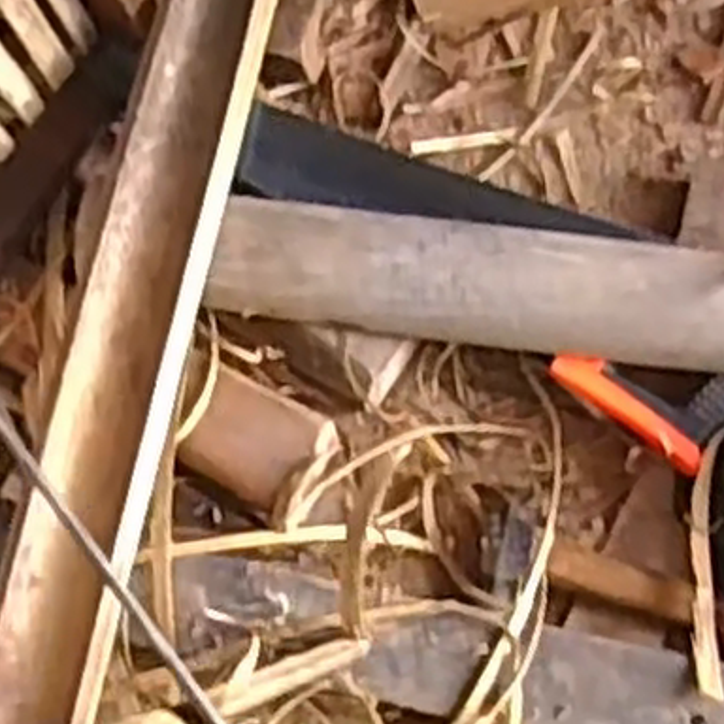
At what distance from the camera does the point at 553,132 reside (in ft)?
2.730

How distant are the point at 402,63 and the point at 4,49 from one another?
24.1 cm

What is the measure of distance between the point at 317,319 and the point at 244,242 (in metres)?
0.058

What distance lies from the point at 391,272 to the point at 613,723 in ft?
0.854

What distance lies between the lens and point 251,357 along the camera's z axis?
2.474 ft

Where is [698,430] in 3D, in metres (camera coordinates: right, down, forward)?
(0.183, 0.037, 0.729)

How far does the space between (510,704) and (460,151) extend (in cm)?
33.6

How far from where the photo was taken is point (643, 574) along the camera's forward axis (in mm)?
719

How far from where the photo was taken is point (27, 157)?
2.549 ft

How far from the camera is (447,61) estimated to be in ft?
2.778

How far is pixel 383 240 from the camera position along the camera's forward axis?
744 millimetres

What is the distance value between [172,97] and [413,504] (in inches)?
10.25

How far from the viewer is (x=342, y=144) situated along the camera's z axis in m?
0.810

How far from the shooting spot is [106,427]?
2.340 ft

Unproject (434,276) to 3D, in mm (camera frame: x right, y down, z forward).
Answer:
(39, -46, 730)

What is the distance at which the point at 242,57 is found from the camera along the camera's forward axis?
74.6cm

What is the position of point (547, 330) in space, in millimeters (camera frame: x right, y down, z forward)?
(99, -17, 721)

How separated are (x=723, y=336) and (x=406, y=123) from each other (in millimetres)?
242
